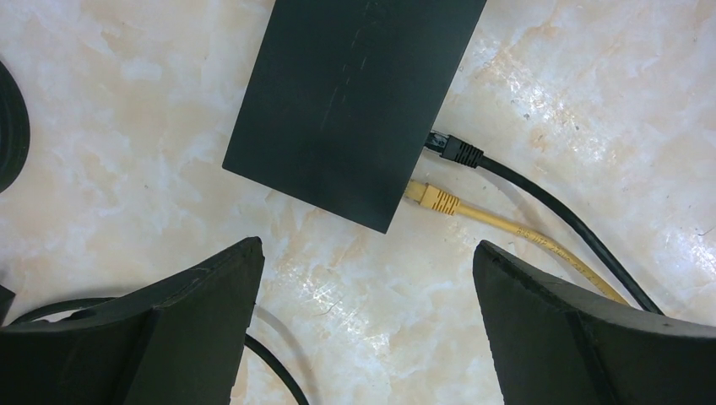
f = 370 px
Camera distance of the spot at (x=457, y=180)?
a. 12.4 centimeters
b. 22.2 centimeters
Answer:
b. 22.2 centimeters
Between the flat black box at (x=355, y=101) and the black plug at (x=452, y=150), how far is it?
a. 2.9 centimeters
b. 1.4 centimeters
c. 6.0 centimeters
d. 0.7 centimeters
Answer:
c. 6.0 centimeters
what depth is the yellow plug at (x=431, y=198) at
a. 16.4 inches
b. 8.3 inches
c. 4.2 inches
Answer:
b. 8.3 inches
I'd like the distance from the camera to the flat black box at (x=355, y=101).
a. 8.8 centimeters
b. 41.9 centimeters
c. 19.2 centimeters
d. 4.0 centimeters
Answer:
c. 19.2 centimeters
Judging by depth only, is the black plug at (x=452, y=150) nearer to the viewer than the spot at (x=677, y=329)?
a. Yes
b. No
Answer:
b. No
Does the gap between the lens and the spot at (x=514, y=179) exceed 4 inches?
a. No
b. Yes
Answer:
b. Yes
